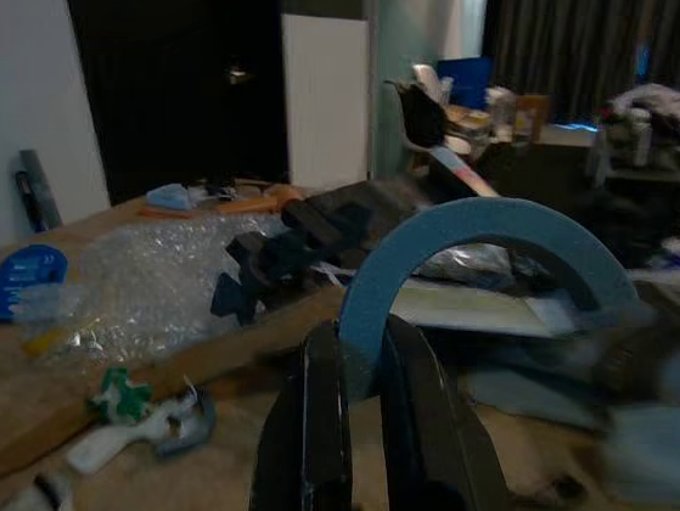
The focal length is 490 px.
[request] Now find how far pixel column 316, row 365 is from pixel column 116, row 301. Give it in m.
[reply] 0.335 meters.
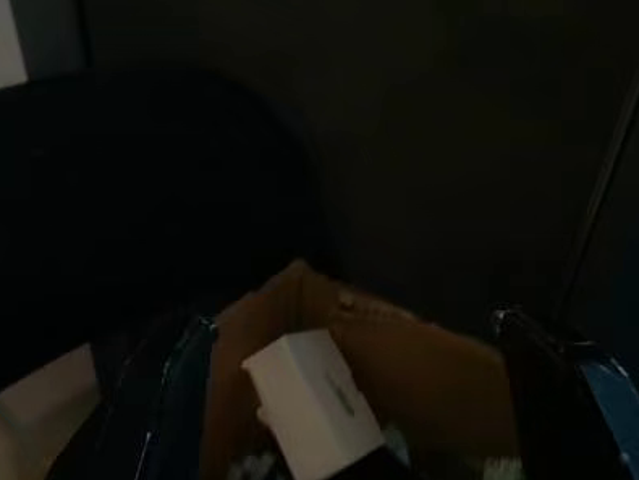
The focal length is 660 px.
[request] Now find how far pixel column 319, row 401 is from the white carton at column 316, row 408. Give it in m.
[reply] 0.005 meters.
